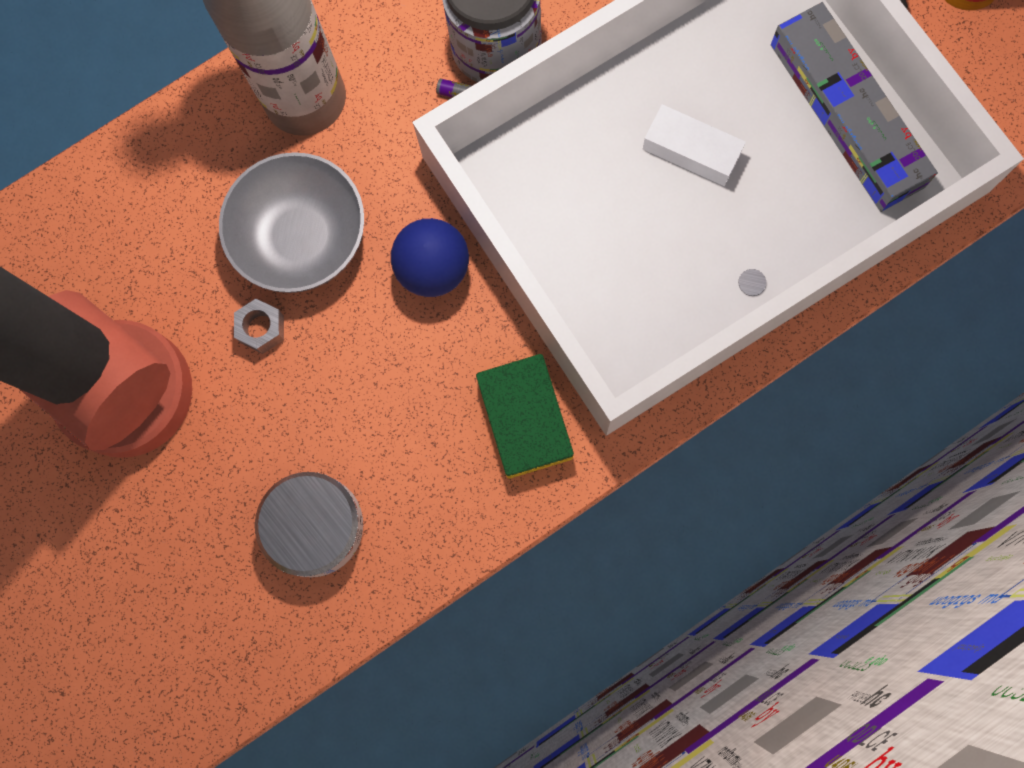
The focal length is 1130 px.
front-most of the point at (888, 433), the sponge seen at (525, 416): sponge seen at (525, 416)
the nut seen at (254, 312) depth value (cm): 98.2
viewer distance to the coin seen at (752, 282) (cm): 98.0
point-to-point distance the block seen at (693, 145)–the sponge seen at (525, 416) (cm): 27.8
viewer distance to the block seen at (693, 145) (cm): 98.3
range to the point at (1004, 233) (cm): 181.1
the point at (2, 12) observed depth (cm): 195.3
